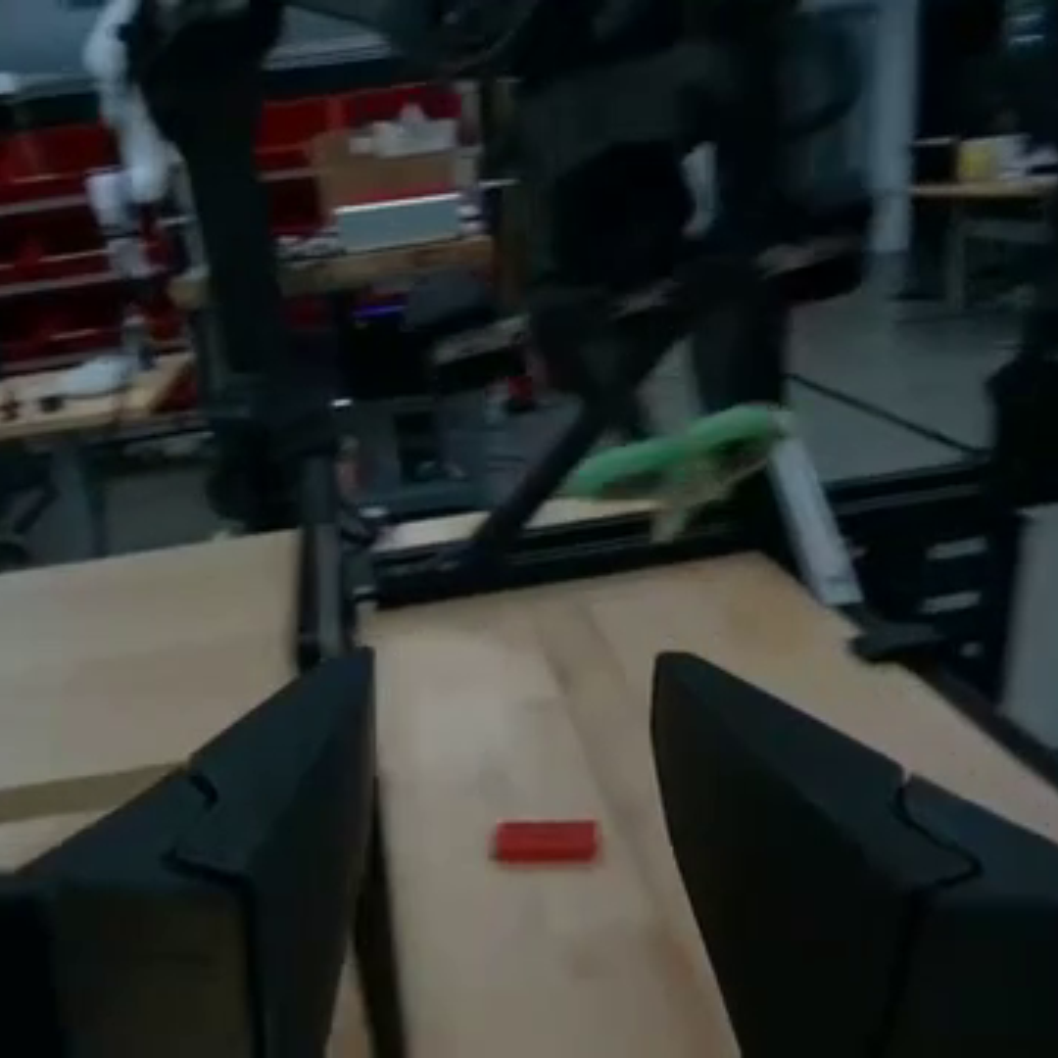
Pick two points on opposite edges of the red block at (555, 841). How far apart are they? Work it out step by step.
True size ~ 4.9 cm
Edges: (492, 841), (598, 841)
Size in the image = 598 - 492 = 106 px
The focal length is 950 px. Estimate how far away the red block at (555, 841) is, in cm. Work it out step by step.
Distance = focal length * true size / size in the image = 950 * 4.9 / 106 = 43.9 cm
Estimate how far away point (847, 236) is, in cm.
36.2
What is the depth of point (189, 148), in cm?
58.4
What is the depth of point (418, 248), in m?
2.30
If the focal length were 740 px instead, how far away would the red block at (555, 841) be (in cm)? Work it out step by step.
Distance = focal length * true size / size in the image = 740 * 4.9 / 106 = 34.2 cm
